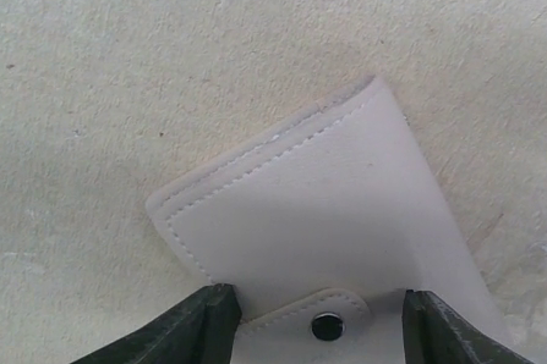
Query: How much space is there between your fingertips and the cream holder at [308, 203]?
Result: 3 centimetres.
